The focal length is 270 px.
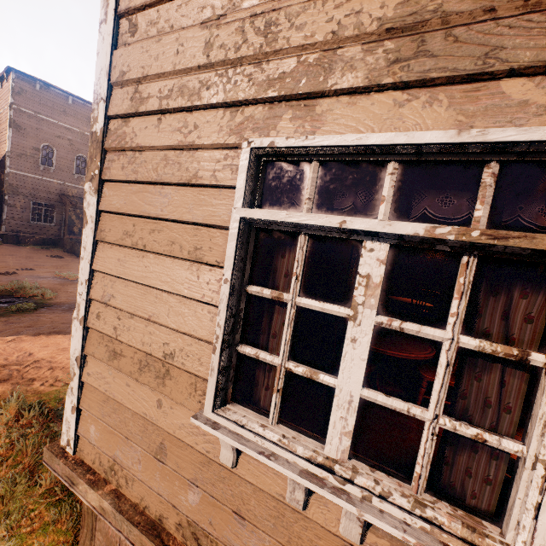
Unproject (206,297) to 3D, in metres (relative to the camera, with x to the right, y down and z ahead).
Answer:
(-0.37, 0.14, 1.52)

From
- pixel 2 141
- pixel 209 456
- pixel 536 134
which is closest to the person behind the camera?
pixel 536 134

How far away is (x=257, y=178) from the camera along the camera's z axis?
55.6 inches

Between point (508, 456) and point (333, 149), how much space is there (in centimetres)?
143

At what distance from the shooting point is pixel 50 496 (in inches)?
109

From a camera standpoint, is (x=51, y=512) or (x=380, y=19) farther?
(x=51, y=512)

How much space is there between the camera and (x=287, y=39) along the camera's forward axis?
50.3 inches

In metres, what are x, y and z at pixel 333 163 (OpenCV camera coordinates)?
(0.28, -0.52, 1.29)

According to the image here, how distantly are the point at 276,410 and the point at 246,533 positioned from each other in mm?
685

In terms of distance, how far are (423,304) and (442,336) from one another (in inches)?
343

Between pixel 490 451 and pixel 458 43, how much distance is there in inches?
62.0

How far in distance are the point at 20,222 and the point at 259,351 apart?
24459 millimetres

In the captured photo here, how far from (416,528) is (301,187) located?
153cm

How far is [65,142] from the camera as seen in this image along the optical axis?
19641mm

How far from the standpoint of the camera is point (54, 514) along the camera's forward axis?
8.39 ft

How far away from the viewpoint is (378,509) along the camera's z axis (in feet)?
3.56

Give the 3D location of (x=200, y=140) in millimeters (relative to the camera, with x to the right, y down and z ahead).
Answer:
(-407, -739, 1521)

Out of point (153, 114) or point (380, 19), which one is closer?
point (380, 19)

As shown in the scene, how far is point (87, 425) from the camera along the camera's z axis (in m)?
2.05

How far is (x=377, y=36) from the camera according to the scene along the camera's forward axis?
112 centimetres

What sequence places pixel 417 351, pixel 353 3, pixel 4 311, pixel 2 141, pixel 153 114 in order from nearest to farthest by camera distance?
pixel 353 3, pixel 153 114, pixel 417 351, pixel 4 311, pixel 2 141

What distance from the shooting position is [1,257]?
14508 mm

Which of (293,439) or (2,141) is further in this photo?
(2,141)
